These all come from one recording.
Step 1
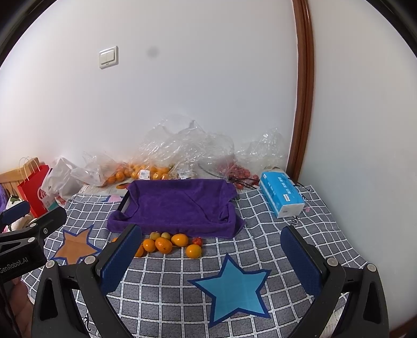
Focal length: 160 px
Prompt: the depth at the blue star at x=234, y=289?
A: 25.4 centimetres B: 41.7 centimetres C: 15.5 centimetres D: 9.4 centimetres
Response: A: 25.4 centimetres

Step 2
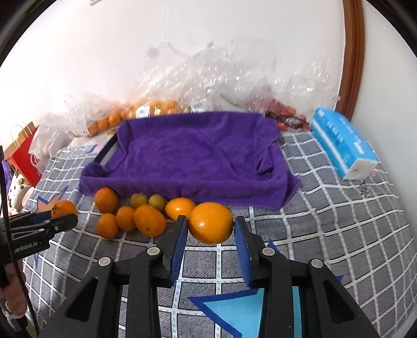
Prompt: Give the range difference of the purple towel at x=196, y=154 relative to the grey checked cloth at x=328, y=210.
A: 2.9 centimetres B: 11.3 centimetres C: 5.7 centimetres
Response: B: 11.3 centimetres

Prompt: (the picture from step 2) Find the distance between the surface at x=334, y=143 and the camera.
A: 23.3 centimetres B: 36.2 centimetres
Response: A: 23.3 centimetres

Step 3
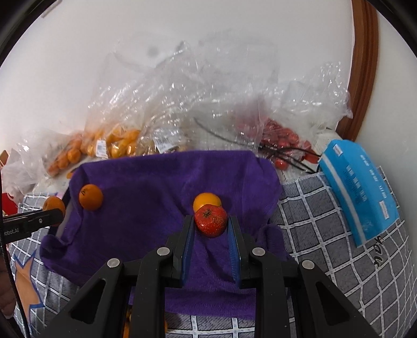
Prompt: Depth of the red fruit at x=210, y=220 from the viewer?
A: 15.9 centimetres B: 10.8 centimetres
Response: B: 10.8 centimetres

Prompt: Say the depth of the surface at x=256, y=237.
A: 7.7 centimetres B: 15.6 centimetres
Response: B: 15.6 centimetres

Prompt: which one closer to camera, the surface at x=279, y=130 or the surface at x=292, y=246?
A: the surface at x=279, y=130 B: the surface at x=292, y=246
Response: B: the surface at x=292, y=246

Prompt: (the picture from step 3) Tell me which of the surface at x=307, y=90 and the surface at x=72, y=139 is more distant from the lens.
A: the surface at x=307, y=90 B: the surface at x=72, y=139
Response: B: the surface at x=72, y=139

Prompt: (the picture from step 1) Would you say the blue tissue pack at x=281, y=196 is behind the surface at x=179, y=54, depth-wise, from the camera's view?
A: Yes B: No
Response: B: No

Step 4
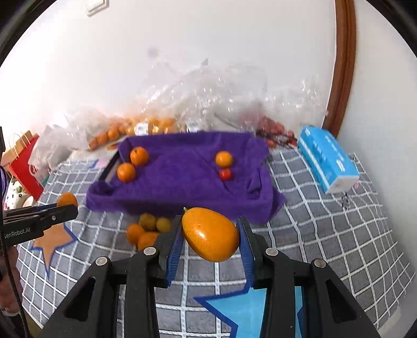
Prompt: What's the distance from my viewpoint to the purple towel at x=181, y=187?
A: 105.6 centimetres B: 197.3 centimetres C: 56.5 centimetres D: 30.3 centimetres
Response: D: 30.3 centimetres

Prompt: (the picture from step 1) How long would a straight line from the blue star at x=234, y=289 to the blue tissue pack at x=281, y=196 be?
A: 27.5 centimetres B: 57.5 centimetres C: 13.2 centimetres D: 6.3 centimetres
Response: A: 27.5 centimetres

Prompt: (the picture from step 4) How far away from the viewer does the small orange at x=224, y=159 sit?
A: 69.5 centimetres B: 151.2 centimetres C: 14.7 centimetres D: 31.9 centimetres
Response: D: 31.9 centimetres

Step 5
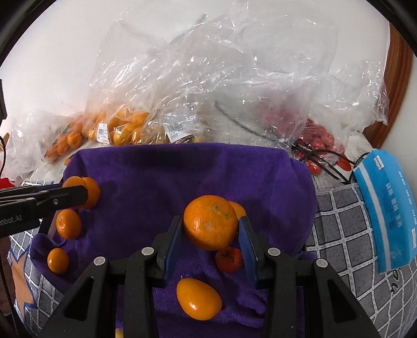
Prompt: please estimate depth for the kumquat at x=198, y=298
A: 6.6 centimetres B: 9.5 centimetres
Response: B: 9.5 centimetres

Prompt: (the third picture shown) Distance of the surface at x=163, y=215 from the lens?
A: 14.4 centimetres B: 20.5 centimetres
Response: B: 20.5 centimetres

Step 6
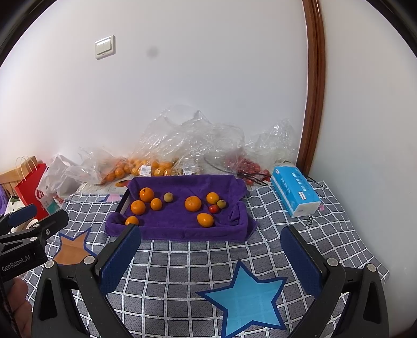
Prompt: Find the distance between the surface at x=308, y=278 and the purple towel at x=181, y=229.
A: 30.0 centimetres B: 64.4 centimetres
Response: A: 30.0 centimetres

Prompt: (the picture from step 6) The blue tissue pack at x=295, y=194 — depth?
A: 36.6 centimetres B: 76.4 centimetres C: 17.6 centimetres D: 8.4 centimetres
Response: A: 36.6 centimetres

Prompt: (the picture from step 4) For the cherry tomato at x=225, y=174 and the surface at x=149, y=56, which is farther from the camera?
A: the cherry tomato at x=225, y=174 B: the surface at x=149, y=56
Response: B: the surface at x=149, y=56

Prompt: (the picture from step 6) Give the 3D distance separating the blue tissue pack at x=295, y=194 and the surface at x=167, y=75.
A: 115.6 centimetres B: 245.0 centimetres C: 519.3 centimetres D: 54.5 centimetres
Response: D: 54.5 centimetres

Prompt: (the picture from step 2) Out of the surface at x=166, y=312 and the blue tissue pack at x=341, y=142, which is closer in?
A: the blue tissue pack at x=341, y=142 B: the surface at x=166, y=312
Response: B: the surface at x=166, y=312

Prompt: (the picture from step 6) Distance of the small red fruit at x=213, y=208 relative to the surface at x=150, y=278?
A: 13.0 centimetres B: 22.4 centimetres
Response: B: 22.4 centimetres

